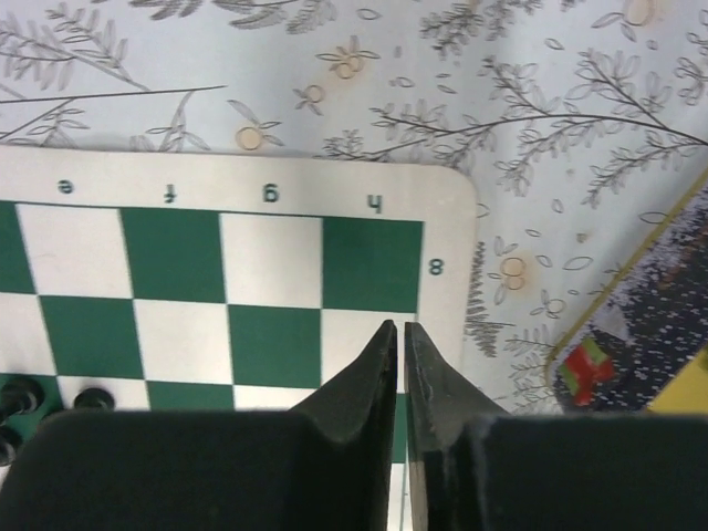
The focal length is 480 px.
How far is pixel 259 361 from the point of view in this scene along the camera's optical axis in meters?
0.199

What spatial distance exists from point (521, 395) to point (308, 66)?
0.151 m

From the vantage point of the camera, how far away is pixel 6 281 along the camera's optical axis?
19.9cm

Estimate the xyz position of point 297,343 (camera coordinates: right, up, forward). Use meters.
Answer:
(-0.022, -0.031, 0.195)

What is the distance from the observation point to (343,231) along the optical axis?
17.8 cm

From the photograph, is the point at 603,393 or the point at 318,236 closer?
the point at 603,393

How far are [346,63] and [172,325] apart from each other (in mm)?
121

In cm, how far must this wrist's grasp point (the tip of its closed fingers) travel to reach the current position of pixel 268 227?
6.5

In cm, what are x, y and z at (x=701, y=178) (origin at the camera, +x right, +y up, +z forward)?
(12.4, 3.1, 15.8)

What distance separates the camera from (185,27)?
0.531 ft

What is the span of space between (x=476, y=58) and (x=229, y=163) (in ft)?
0.301

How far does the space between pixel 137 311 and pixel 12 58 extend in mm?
95

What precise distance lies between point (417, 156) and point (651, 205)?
0.286 ft

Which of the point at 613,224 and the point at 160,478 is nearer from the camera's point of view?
the point at 160,478

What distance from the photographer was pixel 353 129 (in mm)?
167

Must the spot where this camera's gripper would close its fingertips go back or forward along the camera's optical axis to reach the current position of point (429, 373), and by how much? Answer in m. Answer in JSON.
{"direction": "back", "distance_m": 0.052}

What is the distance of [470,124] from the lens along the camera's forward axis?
16.2 cm

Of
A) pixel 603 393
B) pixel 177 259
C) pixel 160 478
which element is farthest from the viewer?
pixel 177 259

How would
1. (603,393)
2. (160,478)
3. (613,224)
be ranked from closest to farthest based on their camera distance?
1. (160,478)
2. (603,393)
3. (613,224)

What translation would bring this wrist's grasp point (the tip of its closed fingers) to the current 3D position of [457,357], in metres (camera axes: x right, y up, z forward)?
(0.027, -0.017, 0.042)

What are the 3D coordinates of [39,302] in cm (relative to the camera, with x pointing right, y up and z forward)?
(-12.3, -1.5, 20.0)

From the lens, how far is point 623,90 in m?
0.152

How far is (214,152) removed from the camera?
0.573 ft

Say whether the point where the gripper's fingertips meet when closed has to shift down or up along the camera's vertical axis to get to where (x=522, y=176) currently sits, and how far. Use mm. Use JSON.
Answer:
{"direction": "up", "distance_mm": 52}

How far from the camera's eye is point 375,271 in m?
0.182

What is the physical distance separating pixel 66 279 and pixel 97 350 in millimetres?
31

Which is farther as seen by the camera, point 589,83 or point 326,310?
point 326,310
